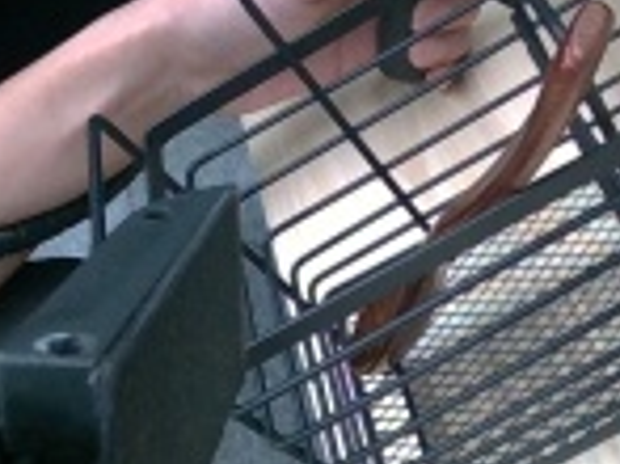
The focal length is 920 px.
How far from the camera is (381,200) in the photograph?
1.191 feet

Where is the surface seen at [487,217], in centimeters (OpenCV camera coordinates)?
(3.3, -0.3, 16.5)

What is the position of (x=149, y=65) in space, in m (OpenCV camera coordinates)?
(-0.057, -0.062, 0.346)

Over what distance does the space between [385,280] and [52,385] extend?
10.5 cm

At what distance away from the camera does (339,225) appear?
368 millimetres

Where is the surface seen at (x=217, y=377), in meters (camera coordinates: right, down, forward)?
(-0.009, 0.014, 0.096)

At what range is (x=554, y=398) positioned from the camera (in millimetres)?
278

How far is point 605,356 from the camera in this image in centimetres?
24.9

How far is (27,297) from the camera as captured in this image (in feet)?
1.245

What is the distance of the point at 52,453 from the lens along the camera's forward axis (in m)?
0.072

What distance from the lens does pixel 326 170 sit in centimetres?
38.8

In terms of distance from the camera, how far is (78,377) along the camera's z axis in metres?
0.070

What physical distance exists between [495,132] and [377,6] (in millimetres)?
140

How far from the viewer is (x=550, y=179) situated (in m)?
0.159

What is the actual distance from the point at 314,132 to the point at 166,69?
8.2cm
